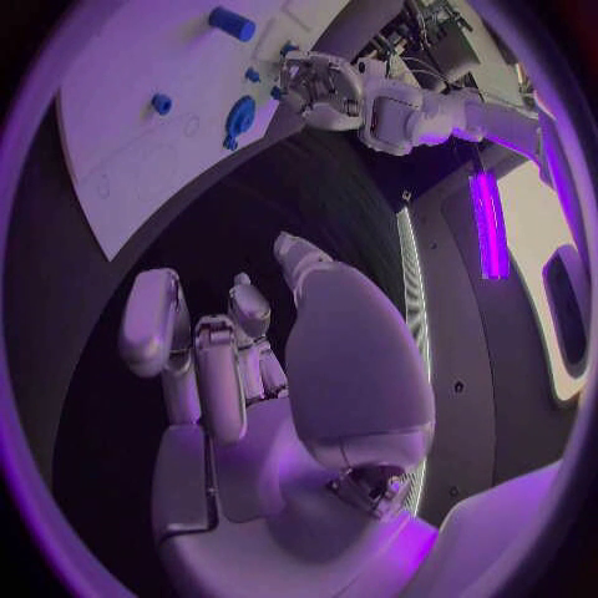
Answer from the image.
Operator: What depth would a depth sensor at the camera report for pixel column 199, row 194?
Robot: The depth is 28.7 cm.
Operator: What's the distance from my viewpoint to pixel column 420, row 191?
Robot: Close to 223.9 cm.
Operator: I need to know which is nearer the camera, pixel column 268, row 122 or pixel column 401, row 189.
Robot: Pixel column 268, row 122, by the look of it.
